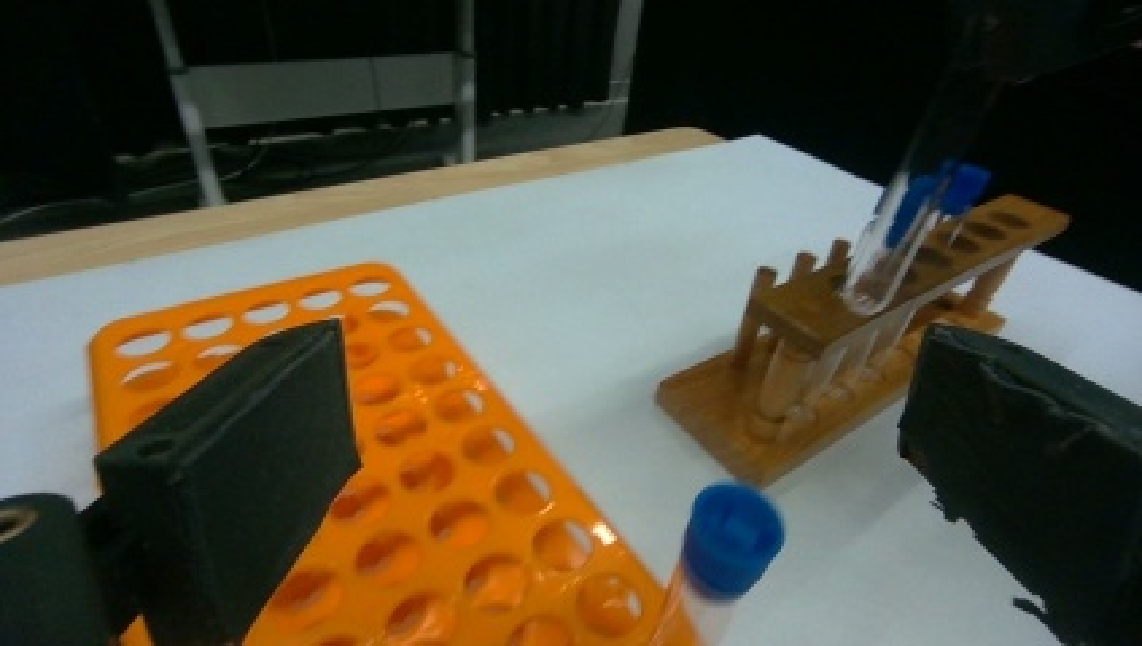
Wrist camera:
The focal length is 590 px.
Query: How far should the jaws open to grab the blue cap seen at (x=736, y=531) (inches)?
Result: Looks like 0.6 inches.
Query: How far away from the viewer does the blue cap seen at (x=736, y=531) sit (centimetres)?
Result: Roughly 10.2 centimetres from the viewpoint.
